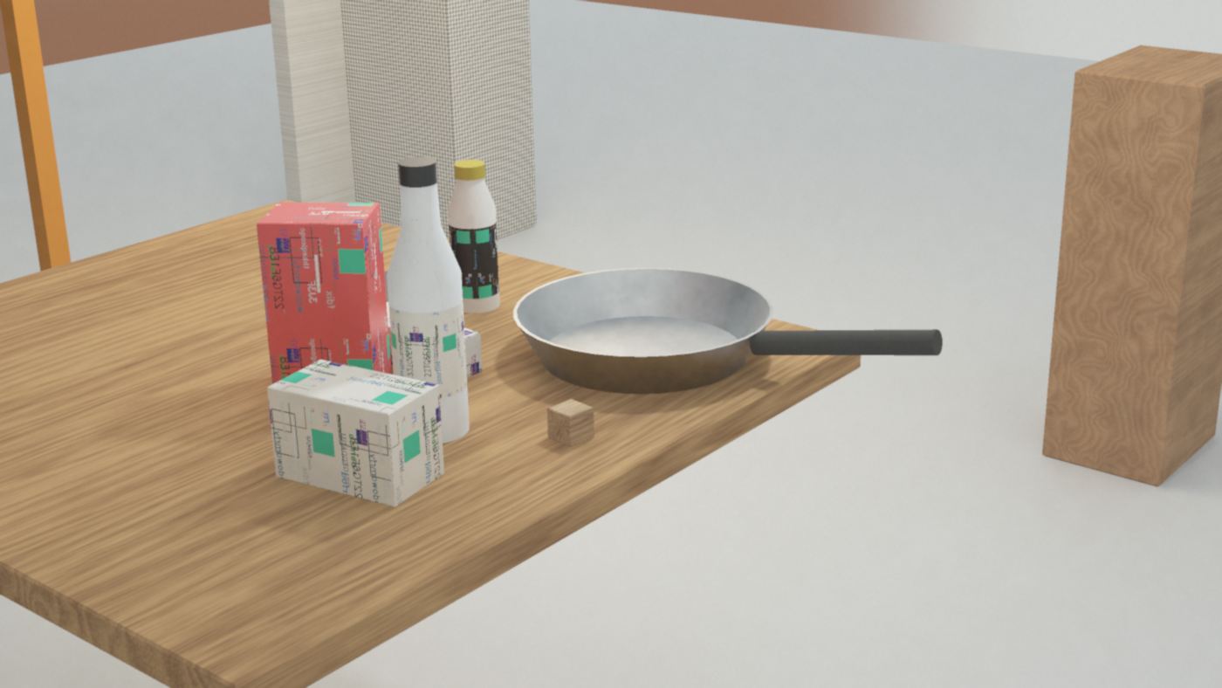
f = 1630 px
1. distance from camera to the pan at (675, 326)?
The depth is 1.58m.
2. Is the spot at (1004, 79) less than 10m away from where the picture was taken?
Yes
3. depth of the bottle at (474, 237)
1.61m.
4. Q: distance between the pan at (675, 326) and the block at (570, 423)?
Roughly 0.28m in a straight line.
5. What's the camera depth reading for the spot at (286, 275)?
Its depth is about 1.39m.
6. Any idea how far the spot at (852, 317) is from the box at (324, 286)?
2.11m
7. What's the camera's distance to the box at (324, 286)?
Its depth is about 1.39m.
